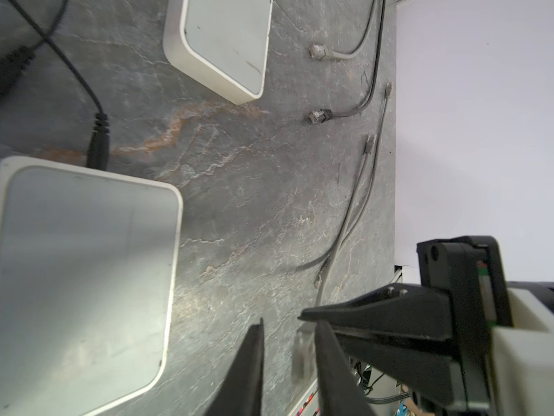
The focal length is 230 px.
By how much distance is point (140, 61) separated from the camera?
0.14 meters

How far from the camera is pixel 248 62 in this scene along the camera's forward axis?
0.17m

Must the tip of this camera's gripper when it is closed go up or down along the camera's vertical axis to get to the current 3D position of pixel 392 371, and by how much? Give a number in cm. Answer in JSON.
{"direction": "down", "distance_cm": 2.7}

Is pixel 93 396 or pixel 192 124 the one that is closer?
pixel 93 396

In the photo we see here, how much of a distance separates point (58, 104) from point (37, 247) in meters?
0.06

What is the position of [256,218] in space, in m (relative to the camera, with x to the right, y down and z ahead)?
(-0.018, 0.008, 0.216)

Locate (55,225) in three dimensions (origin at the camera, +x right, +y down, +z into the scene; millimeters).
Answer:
(-90, 7, 98)

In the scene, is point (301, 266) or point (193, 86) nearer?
point (193, 86)

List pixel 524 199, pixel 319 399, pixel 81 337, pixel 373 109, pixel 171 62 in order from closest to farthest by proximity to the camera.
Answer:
1. pixel 319 399
2. pixel 81 337
3. pixel 171 62
4. pixel 373 109
5. pixel 524 199

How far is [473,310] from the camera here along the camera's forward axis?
11.0cm

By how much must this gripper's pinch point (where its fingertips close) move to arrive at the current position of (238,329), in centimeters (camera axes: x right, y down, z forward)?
(-3.5, 4.8, 10.9)

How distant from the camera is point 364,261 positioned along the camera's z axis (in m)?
0.44

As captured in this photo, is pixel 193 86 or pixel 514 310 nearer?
pixel 514 310

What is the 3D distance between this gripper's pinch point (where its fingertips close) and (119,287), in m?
0.08

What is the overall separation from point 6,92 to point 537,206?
816mm

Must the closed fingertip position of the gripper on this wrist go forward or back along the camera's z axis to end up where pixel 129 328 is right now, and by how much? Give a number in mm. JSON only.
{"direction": "forward", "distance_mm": 25}

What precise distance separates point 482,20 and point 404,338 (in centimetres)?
76.2

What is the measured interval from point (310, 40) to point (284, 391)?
377 millimetres

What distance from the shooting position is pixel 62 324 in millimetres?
100

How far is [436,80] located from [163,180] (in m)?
0.72

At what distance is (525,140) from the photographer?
512mm

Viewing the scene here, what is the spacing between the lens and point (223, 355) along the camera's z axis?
0.19 meters

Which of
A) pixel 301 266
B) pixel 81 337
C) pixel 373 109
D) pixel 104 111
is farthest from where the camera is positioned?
pixel 373 109

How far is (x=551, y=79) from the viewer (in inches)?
18.90

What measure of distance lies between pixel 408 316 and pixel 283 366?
7.18 inches

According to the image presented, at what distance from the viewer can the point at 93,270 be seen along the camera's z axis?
0.353 ft

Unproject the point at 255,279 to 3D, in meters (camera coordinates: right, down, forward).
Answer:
(-0.019, 0.062, 0.218)
